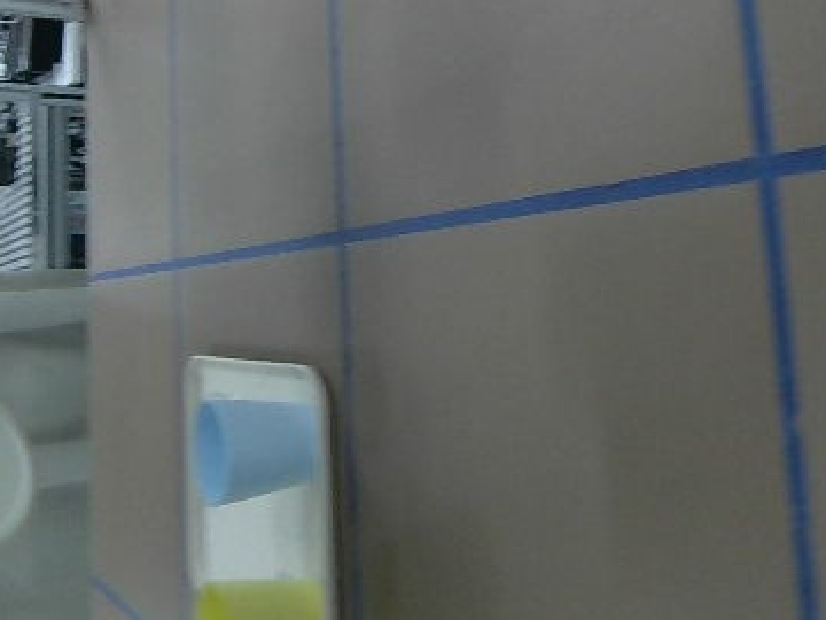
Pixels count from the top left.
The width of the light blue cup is 66 mm.
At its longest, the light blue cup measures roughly 94 mm.
